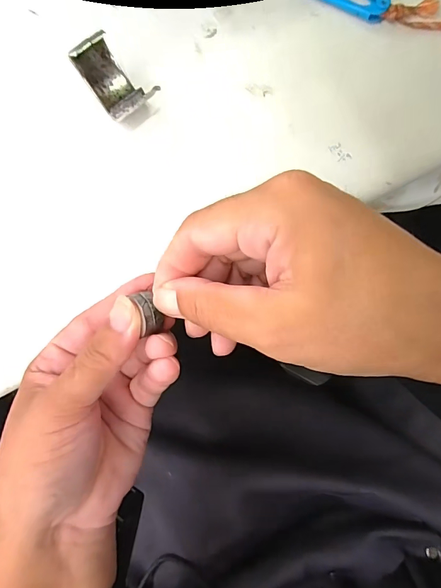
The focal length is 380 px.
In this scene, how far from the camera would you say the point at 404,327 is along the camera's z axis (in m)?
0.126

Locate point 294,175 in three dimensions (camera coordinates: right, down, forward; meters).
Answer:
(0.027, -0.043, 0.136)

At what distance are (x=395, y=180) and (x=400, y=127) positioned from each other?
0.115 ft

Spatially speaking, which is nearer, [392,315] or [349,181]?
[392,315]

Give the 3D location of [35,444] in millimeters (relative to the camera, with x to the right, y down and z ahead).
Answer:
(-83, 68, 171)

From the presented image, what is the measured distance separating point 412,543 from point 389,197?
0.271m

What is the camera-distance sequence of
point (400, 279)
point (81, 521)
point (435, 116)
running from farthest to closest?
point (435, 116) → point (81, 521) → point (400, 279)

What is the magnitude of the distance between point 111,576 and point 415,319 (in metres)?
0.212

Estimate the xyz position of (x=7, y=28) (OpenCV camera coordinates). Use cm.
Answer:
(-15.3, -19.1, 27.2)

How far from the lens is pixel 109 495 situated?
19.8 cm

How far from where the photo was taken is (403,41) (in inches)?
9.71

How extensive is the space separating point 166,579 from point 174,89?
0.426 metres

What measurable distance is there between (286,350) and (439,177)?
0.733ft

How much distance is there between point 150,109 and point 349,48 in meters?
0.139

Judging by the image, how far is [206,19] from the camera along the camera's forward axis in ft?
0.861

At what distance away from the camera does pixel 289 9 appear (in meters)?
0.257

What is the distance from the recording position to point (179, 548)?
0.346 meters

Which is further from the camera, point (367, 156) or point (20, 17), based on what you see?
point (20, 17)

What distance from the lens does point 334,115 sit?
0.250 m

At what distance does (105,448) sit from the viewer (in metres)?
0.207

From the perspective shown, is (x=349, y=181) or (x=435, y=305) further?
(x=349, y=181)

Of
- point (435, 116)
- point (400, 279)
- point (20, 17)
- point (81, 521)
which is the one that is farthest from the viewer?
point (20, 17)

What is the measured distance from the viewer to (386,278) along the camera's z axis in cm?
12.6
